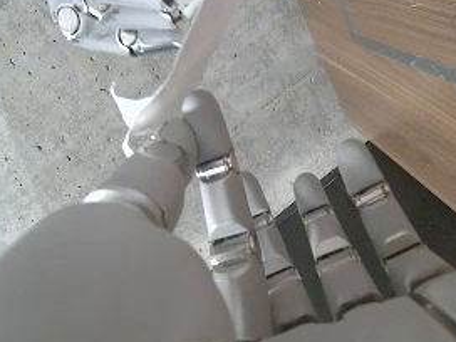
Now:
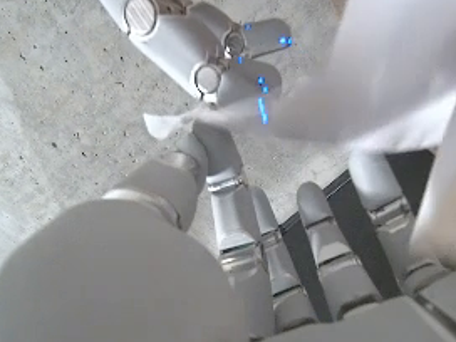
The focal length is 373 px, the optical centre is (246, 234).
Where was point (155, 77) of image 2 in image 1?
[138, 86]
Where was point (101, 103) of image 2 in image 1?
[86, 108]
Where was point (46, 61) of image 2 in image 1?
[34, 67]
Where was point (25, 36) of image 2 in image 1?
[15, 42]
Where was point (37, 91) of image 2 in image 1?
[25, 95]
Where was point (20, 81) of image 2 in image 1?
[9, 85]
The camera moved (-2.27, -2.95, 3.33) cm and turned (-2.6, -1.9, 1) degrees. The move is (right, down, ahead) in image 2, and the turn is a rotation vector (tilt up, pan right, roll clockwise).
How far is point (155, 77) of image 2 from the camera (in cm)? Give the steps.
In image 1: (138, 86)
Lens distortion: small, but non-square pixels can throw off triangulation
Depth ≈ 71.4 cm
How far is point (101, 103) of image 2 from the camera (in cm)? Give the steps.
In image 1: (86, 108)
Lens distortion: small, but non-square pixels can throw off triangulation
Depth ≈ 72.0 cm
